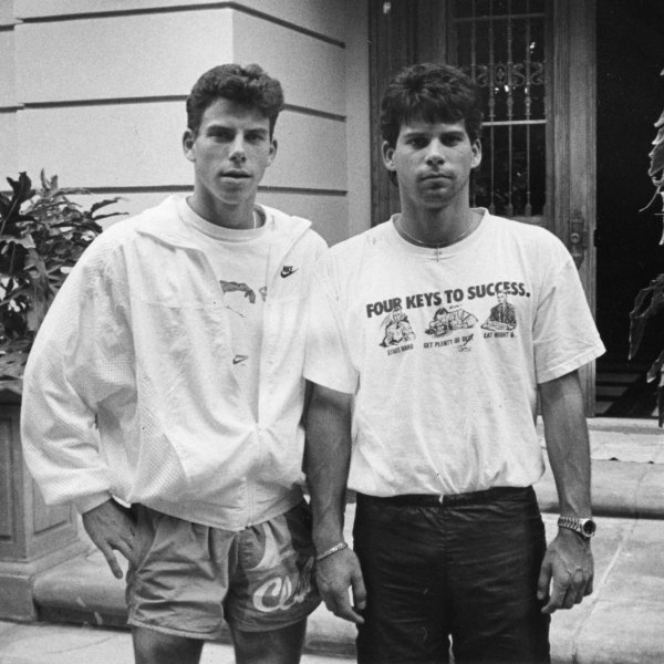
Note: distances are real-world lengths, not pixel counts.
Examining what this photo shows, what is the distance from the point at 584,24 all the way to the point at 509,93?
2.21ft

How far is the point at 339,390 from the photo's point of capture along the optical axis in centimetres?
303

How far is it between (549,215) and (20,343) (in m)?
3.97

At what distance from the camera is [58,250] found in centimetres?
571

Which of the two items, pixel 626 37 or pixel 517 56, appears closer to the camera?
pixel 517 56

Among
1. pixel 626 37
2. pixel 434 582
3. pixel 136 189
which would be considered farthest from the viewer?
pixel 626 37

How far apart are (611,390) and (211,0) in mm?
5159

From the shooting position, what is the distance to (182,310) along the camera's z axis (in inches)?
121

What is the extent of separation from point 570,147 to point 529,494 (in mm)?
5327

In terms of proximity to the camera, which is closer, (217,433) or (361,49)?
(217,433)

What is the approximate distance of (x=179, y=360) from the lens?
10.1ft

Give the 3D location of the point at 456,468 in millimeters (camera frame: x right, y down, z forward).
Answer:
(314, 345, 2938)

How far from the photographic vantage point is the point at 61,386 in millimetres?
3143

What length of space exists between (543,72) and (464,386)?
5469 mm

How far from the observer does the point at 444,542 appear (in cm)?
294

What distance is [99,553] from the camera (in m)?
5.98

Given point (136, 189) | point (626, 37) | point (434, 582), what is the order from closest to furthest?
point (434, 582)
point (136, 189)
point (626, 37)

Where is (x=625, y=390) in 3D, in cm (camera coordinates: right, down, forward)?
(255, 50, 1010)

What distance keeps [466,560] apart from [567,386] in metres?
0.52

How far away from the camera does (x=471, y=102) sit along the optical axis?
119 inches

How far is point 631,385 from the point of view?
34.1 feet

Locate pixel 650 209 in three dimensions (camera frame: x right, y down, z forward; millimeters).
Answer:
(3999, -1537, 14633)

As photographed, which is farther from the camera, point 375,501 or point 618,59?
point 618,59
